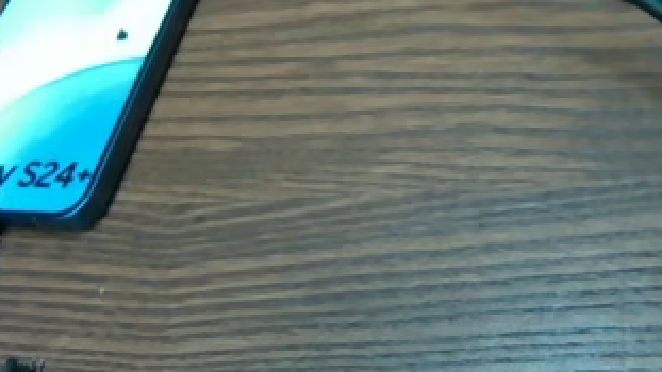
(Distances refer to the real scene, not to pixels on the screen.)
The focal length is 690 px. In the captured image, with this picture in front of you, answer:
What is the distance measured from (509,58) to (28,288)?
0.148 meters

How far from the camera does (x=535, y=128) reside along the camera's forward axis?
0.579 feet

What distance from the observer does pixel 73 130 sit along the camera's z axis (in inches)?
8.46

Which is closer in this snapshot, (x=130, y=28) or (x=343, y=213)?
(x=343, y=213)

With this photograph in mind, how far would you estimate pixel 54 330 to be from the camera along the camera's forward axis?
0.190 m

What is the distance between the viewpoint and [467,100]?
18.7cm

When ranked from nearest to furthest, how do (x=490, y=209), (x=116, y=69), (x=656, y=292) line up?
(x=656, y=292) → (x=490, y=209) → (x=116, y=69)

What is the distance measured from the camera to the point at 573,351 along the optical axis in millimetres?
145

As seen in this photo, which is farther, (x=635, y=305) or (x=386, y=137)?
(x=386, y=137)

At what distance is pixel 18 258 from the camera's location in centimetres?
20.7

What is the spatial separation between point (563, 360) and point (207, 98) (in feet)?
0.429

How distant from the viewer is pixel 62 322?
0.626 ft

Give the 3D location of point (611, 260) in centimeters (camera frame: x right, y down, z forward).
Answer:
(6.4, 1.7, 15.2)

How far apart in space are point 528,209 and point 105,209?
11.9 cm

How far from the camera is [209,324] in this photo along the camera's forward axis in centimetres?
17.7

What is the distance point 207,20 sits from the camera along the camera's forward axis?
238 mm

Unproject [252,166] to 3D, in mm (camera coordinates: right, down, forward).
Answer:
(-21, -6, 198)

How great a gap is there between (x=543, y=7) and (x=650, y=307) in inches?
3.74

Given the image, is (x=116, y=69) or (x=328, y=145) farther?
(x=116, y=69)

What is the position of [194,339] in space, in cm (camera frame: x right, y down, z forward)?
(-3.3, 3.7, 17.6)

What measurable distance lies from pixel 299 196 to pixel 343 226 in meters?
0.017

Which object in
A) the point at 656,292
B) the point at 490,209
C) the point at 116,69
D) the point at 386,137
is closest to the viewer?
the point at 656,292

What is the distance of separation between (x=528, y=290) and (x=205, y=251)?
8.5cm
